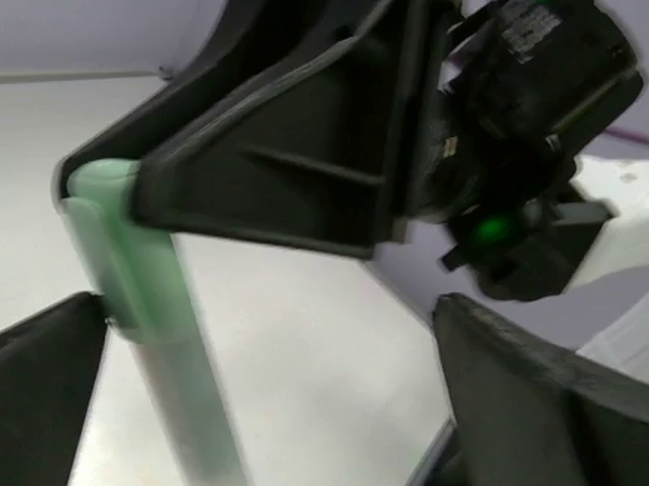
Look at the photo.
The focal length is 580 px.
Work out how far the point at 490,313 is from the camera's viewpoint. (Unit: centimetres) Depth: 12.4 centimetres.
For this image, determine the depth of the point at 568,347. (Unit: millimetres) Maybe 819 millimetres.
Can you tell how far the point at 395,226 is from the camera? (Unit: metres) I'd say 0.191 metres.
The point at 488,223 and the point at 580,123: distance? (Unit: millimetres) The distance is about 60 millimetres.
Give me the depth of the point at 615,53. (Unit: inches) Roughly 9.0 inches from the viewpoint.
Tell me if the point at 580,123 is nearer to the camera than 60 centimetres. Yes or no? yes
